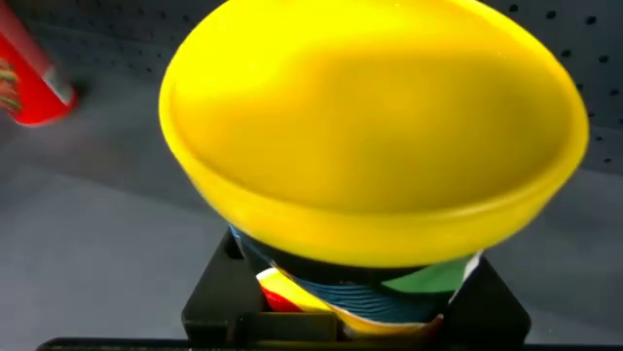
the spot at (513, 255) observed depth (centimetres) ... 26.9
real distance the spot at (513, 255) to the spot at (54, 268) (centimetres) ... 37.2
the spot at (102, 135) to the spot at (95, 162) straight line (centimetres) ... 3.8
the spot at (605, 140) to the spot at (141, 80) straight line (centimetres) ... 49.9
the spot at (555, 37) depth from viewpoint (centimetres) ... 24.8
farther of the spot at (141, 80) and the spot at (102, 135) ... spot at (141, 80)
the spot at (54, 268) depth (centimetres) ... 25.4
